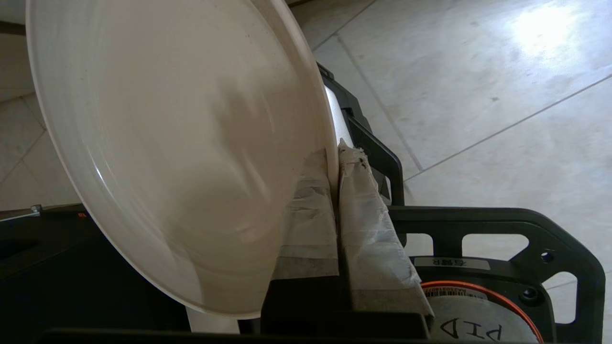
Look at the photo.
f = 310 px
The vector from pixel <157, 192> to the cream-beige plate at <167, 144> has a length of 1.3 inches.
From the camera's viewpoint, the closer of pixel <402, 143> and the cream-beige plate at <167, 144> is the cream-beige plate at <167, 144>.
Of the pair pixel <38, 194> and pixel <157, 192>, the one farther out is pixel <38, 194>.
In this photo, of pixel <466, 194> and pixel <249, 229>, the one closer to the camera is pixel <249, 229>.
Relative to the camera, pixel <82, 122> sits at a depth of 7.2 inches.
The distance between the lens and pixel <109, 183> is 7.7 inches.
